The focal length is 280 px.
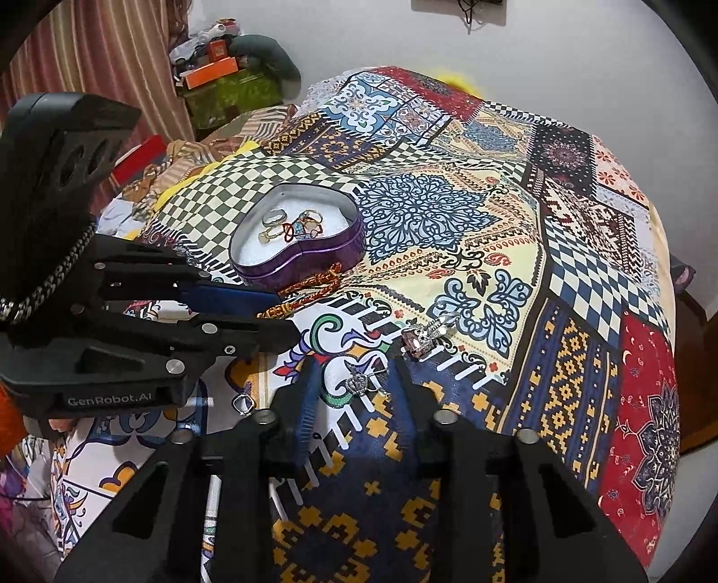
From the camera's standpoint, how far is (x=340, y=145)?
0.39m

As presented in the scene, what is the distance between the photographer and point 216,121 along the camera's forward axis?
1228 millimetres

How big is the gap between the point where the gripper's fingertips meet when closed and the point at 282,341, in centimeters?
3.8

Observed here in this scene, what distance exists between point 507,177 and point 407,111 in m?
0.27

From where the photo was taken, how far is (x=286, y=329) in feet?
0.44

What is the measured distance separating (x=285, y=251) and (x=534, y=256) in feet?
0.55

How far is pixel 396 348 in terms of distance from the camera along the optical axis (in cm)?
13.5

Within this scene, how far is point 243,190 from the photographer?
0.29 metres

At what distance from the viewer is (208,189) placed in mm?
289

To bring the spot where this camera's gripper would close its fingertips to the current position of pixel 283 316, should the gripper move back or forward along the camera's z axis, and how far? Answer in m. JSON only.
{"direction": "forward", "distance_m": 0.024}

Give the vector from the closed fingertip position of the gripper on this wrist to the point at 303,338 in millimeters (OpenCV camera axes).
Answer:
(-24, -16, 8)

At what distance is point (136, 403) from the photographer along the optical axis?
0.07 meters

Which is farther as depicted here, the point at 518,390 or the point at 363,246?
the point at 363,246

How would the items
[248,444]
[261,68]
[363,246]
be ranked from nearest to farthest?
[248,444], [363,246], [261,68]

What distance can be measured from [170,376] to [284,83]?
187.1cm

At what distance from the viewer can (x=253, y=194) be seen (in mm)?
278

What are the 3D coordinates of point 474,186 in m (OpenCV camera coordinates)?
(0.127, -0.112, 0.247)

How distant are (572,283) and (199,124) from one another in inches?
75.91

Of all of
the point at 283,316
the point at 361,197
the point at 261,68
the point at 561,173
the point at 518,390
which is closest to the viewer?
the point at 518,390

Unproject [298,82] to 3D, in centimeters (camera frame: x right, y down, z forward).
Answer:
(-30.8, -128.8, 128.4)

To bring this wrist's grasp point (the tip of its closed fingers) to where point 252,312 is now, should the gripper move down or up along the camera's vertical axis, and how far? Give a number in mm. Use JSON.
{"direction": "up", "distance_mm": 27}

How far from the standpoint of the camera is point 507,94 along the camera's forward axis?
0.82 metres

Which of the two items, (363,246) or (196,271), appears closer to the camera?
(196,271)

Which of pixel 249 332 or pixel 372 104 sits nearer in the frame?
pixel 249 332

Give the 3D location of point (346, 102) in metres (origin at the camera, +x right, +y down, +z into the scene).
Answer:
(-0.007, -0.349, 0.410)

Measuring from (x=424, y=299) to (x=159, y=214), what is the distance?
0.39m

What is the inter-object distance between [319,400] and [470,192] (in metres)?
0.23
